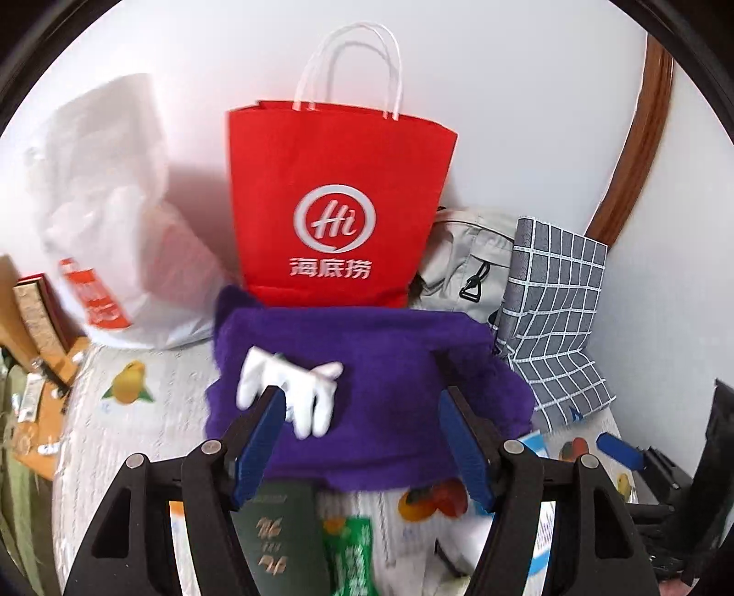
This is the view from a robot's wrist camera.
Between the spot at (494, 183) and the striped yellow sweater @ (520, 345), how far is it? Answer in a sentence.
I don't see the striped yellow sweater anywhere in the frame.
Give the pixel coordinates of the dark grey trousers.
The camera can't see the dark grey trousers from here.
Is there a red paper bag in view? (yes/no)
yes
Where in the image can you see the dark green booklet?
(279, 537)
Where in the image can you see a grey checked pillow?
(555, 321)
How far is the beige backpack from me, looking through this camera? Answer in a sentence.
The beige backpack lies at roughly 37.8 cm from the camera.
